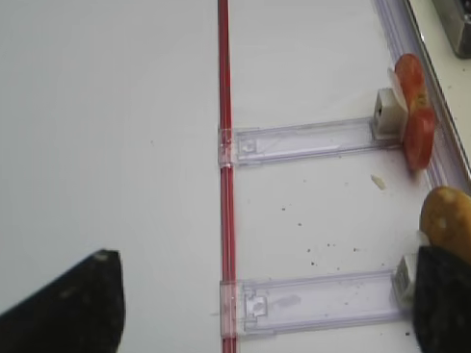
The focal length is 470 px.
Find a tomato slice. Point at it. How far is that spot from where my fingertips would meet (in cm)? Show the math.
Where the fingertips would meet: at (270, 281), depth ≈ 12.1 cm
Tomato slice: at (417, 143), depth ≈ 33.8 cm
Forward = object depth - fingertip depth = 33.8 - 12.1 = 21.7 cm
Right of the fingertips ≈ 10.7 cm
Down from the fingertips ≈ -4.8 cm
Distance = √(forward² + right² + down²) = √(21.7² + 10.7² + (-4.8)²) = 24.7 cm
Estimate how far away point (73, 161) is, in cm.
41.8
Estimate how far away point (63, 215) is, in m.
0.39
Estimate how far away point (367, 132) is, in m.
0.40
